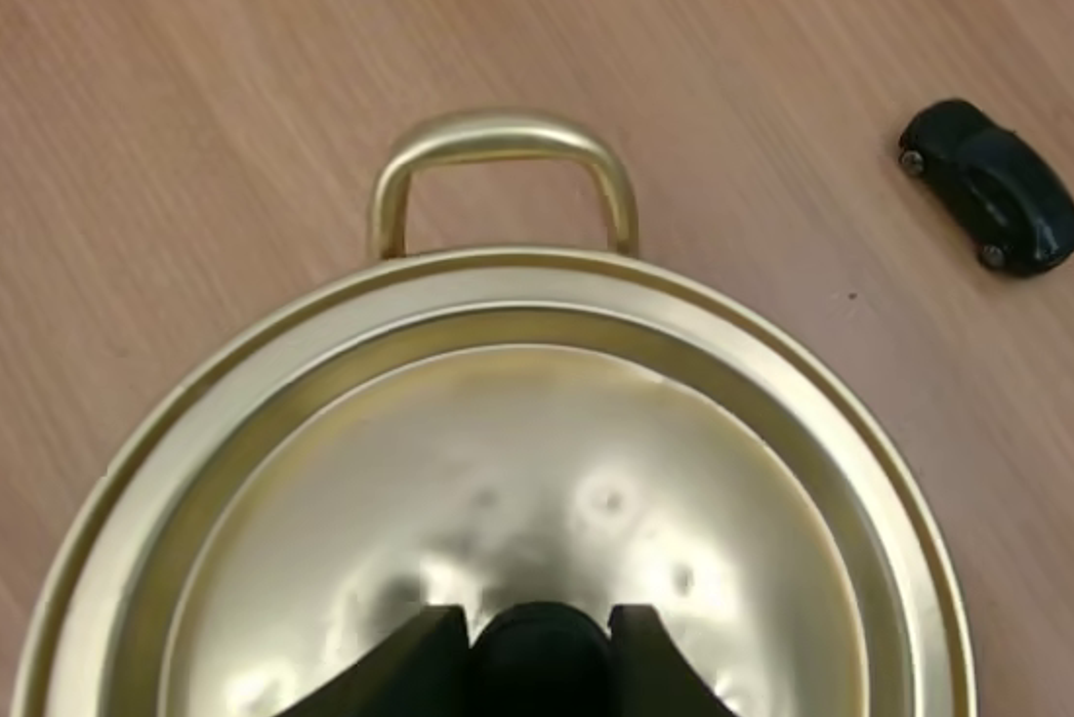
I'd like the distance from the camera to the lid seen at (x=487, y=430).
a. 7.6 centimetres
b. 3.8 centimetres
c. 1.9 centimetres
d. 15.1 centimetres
d. 15.1 centimetres
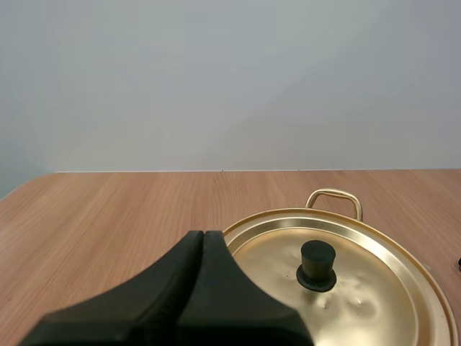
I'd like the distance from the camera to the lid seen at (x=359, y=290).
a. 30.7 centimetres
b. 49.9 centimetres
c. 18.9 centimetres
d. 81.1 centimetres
c. 18.9 centimetres
